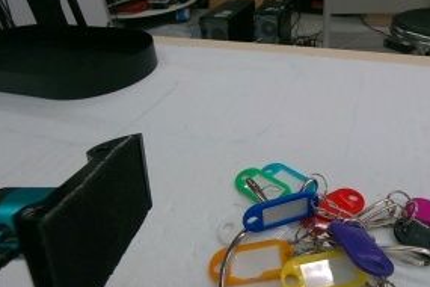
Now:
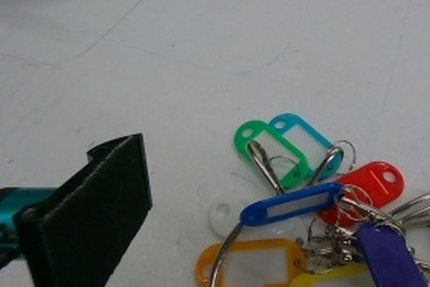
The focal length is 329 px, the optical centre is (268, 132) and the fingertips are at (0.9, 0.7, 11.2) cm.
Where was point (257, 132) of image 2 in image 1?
[252, 175]
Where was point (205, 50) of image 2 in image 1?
[210, 129]
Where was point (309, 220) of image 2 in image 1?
[296, 229]
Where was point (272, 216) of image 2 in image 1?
[267, 224]
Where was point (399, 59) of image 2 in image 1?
[354, 126]
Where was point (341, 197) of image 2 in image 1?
[317, 205]
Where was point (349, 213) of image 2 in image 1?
[324, 214]
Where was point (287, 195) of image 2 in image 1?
[276, 200]
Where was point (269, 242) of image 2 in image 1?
[265, 243]
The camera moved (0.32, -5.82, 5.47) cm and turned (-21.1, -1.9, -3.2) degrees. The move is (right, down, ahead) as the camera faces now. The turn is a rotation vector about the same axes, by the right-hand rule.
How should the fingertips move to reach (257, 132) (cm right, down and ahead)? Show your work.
In image 1: (252, 175)
Lens distortion: small
Corrected for the turn = (252, 175) rotated by (21.1, 1.9, 3.2) degrees = (264, 51)
Disparity in y = 51 − 132 = -81 px
Pixels from centre = 51 − 132 = -81 px
Depth = (focal length × move down − pixels from centre × move ahead) ÷ disparity = (329 × (-5.82) − (-81) × 5.47) ÷ (-81) = (-1914.78 − (-443.07)) ÷ (-81) = -1471.71 ÷ (-81) = 18.2 cm
Right of the camera = (x − centre x) × depth ÷ focal length = (257 − 268) × 18.2 ÷ 329 = -0.6 cm
Down from the camera = (y − centre y) × depth ÷ focal length = (132 − 132) × 18.2 ÷ 329 = 0.0 cm
From the fingertips = (right, down, depth) − fingertips = (-0.6, 0.0, 18.2) − (0.9, 0.7, 11.2) = (-1.5, -0.7, 7.0) cm
Between the fingers? no
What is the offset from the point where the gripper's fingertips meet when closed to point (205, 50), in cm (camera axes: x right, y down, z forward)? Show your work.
In image 1: (210, 129)
Lens distortion: small
Corrected for the turn = (210, 129) rotated by (21.1, 1.9, 3.2) degrees = (221, -1)
Disparity in y = -1 − 50 = -51 px
Pixels from centre = -1 − 132 = -133 px
Depth = (focal length × move down − pixels from centre × move ahead) ÷ disparity = (329 × (-5.82) − (-133) × 5.47) ÷ (-51) = (-1914.78 − (-727.51)) ÷ (-51) = -1187.27 ÷ (-51) = 23.3 cm
Right of the camera = (x − centre x) × depth ÷ focal length = (205 − 268) × 23.3 ÷ 329 = -4.5 cm
Down from the camera = (y − centre y) × depth ÷ focal length = (50 − 132) × 23.3 ÷ 329 = -5.8 cm
From the fingertips = (right, down, depth) − fingertips = (-4.5, -5.8, 23.3) − (0.9, 0.7, 11.2) = (-5.4, -6.5, 12.1) cm
Between the fingers? no
